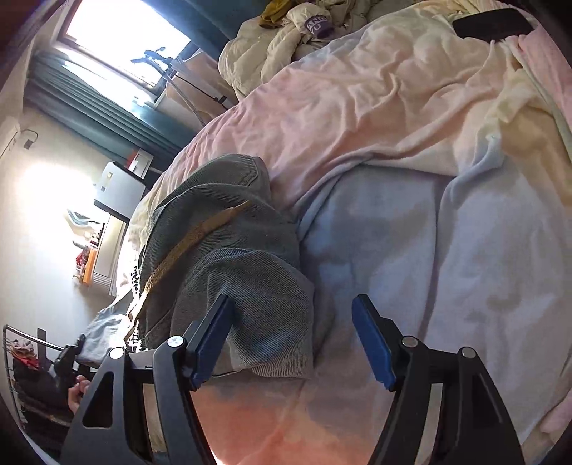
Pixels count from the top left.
Input: Depth to the spot at pixel [338, 385], please. A rough figure will do. Write numbers in words.
Output: Five inches
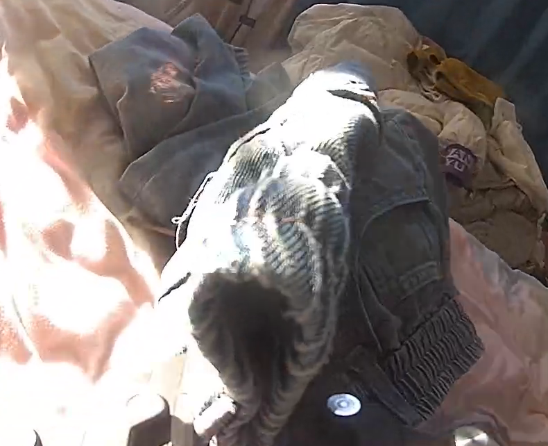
Input: Depth to the spot at pixel [516, 108], please. A rough figure will do. Write numbers in words.
Output: Fifty-one inches
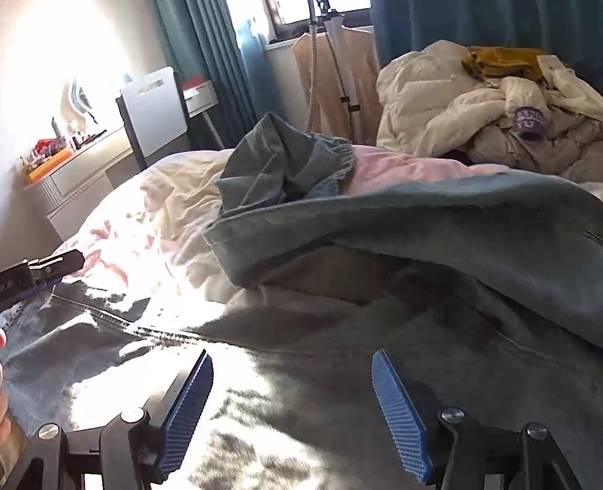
Input: Depth to the spot at pixel [372, 106], please. A rough figure will do. Write numbers in words.
Output: Forty-eight inches
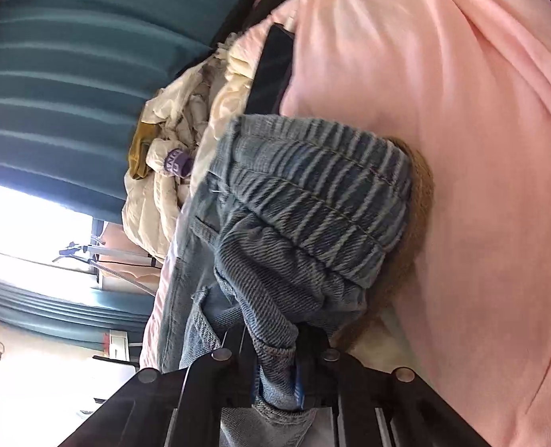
Input: Depth to the spot at pixel [242, 240], please. A rough figure will do. Write numbers in words.
Output: Four inches
